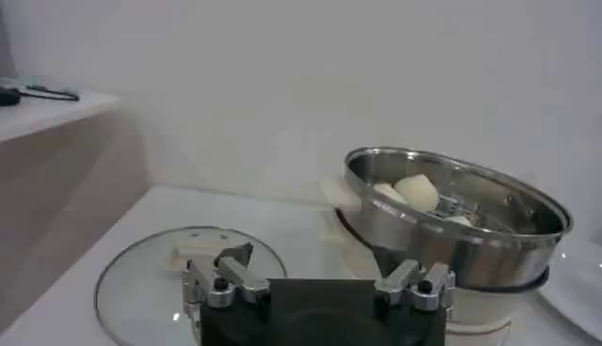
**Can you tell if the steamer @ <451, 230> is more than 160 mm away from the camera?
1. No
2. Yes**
2.

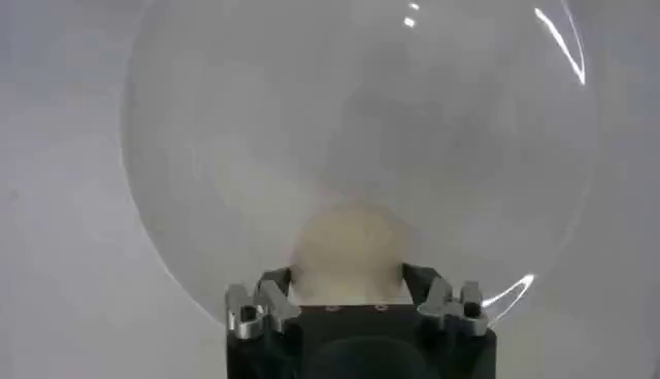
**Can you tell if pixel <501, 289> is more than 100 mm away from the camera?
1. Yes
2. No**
1.

